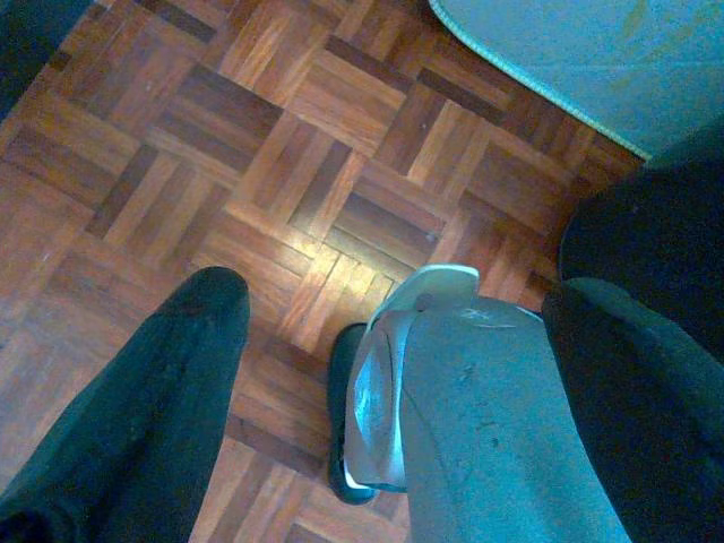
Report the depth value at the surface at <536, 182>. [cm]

60.1

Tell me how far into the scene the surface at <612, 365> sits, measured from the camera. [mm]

75

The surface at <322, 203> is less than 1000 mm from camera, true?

Yes.

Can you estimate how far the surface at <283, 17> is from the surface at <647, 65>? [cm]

42.9

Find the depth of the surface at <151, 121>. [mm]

545

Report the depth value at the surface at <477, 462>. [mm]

115

